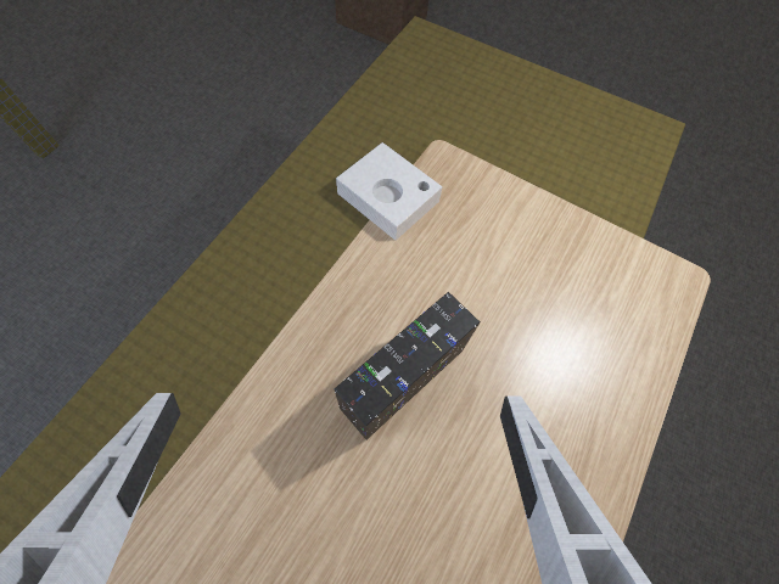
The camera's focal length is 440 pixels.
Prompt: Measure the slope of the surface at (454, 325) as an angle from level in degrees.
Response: 0

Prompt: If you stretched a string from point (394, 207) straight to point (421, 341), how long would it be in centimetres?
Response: 22

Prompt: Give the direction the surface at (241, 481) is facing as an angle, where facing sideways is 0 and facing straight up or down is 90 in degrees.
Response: 90

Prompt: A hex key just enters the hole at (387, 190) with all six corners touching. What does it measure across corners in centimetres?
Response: 4

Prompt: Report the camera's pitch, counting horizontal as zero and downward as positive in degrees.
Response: 64

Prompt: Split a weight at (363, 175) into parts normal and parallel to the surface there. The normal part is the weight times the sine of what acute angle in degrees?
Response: 90

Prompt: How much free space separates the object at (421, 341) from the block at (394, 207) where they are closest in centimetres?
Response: 13

